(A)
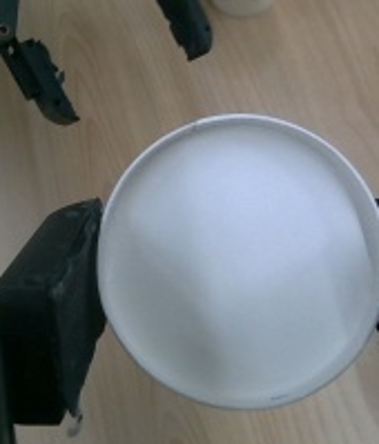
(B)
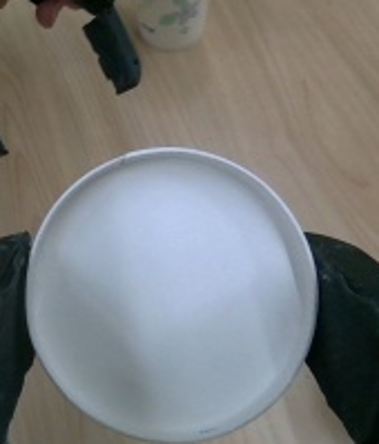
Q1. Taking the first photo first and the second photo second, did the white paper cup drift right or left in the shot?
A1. left

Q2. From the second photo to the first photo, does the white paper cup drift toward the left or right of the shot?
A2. right

